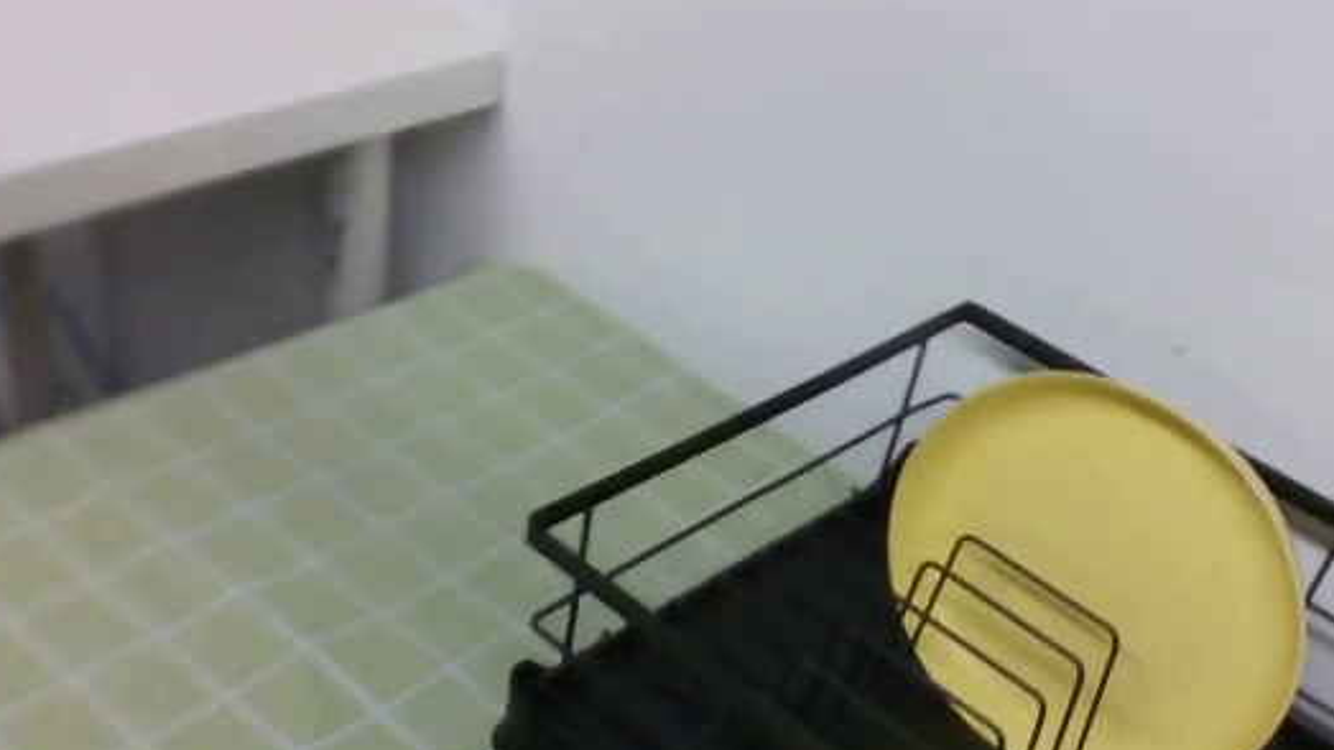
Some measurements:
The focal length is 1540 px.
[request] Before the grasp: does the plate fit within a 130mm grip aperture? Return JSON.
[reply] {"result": false}
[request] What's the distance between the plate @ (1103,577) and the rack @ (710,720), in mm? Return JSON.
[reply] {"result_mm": 173}
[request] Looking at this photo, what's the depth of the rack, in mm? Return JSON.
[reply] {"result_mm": 640}
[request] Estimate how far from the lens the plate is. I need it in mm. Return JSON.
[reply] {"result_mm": 638}
